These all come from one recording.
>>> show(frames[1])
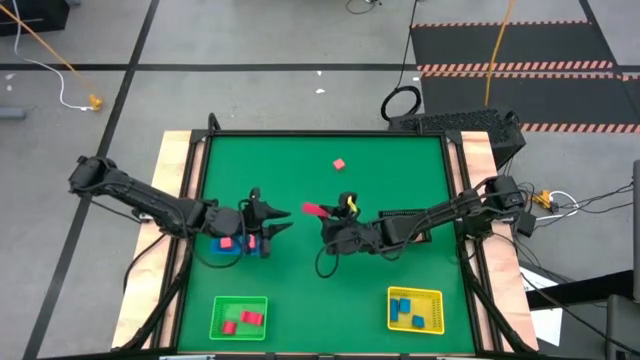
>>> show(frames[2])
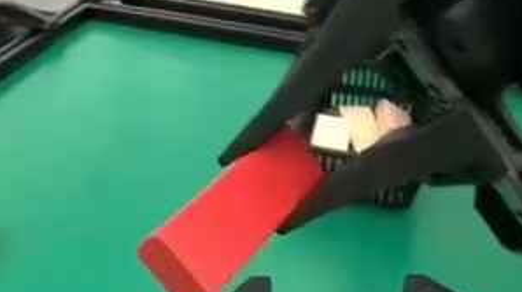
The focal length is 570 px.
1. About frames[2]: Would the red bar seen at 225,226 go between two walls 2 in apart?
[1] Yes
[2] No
[1]
